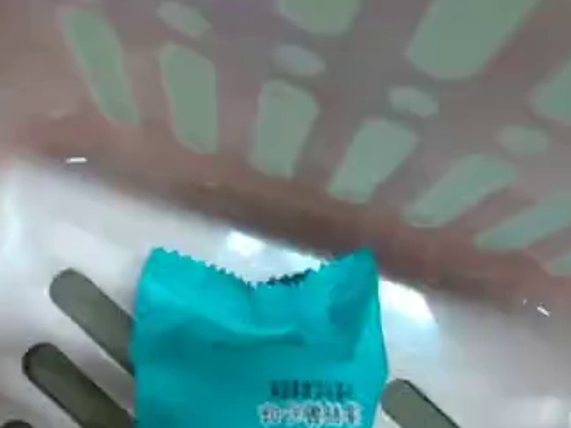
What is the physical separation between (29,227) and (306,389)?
0.082 m

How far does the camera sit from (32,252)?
159 mm

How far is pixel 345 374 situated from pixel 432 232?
4.5cm

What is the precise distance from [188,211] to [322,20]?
85 millimetres

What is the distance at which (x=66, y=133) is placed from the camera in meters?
0.154

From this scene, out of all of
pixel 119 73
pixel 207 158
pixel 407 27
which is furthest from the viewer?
pixel 207 158

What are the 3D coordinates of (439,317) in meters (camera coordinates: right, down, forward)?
(0.037, 0.025, 0.161)

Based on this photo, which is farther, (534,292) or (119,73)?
(534,292)

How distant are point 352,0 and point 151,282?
7.2 cm

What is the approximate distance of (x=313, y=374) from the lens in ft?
0.379

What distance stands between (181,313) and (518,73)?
70 mm

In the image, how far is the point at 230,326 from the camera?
120 mm

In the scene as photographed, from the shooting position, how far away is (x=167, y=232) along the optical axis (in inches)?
6.36

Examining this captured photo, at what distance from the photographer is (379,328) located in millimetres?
130

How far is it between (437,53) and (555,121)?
19mm

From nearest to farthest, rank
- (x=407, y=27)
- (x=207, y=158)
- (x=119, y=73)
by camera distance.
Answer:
1. (x=407, y=27)
2. (x=119, y=73)
3. (x=207, y=158)

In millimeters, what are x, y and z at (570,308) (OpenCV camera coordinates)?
(66, 22, 155)

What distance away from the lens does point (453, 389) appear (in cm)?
16.0

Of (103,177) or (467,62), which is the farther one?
(103,177)

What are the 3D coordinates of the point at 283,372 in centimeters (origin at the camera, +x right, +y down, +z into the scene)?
(0.0, 2.7, 11.5)

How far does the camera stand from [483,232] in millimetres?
139

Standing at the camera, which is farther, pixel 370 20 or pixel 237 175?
pixel 237 175

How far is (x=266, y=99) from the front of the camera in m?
0.112
